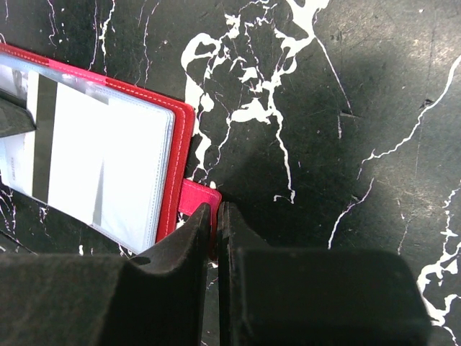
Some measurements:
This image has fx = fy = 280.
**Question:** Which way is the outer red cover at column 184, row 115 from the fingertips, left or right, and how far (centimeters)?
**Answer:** 1.5 centimeters to the left

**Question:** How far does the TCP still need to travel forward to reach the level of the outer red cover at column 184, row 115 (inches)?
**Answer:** About 1.3 inches

